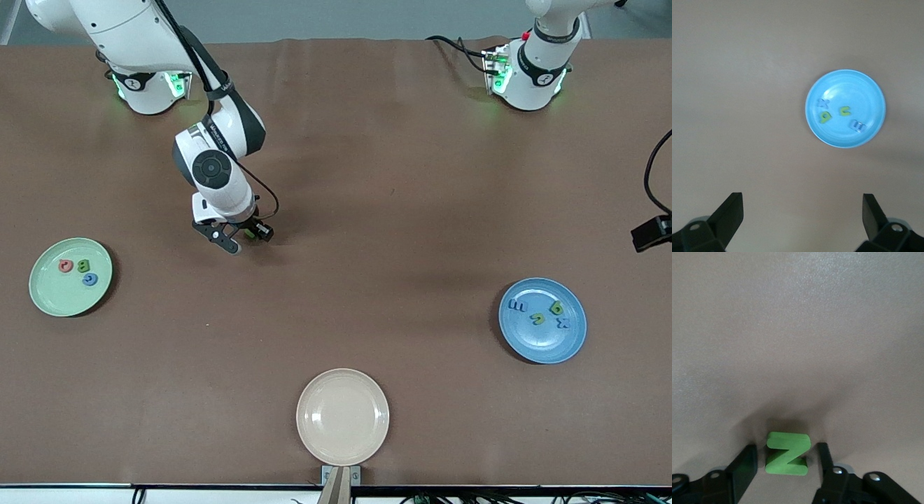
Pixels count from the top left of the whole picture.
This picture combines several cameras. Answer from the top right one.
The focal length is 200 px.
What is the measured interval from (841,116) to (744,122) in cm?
27.3

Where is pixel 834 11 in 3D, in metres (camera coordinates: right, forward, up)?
(0.091, 0.501, 0.286)

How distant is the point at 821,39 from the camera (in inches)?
20.40

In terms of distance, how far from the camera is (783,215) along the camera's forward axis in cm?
62.1

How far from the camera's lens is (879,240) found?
90mm

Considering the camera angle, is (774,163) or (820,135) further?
(774,163)

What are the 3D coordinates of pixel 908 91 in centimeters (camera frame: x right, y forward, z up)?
(28.2, 49.7, 8.9)

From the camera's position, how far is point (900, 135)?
1.702 ft

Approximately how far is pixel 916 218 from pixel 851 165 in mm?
243

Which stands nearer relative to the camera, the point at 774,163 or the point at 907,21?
the point at 907,21

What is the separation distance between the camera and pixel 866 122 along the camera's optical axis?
52.3 cm

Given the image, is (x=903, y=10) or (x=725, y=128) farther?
(x=725, y=128)

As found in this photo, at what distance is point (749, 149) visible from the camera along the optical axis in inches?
23.85

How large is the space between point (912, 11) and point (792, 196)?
22.87 inches

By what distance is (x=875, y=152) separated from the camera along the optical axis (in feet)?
1.765

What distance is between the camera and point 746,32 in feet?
1.810

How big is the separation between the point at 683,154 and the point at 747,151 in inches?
8.13

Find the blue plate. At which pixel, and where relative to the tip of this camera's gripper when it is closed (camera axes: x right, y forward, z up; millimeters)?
(850,87), offset (133, 355, 164)
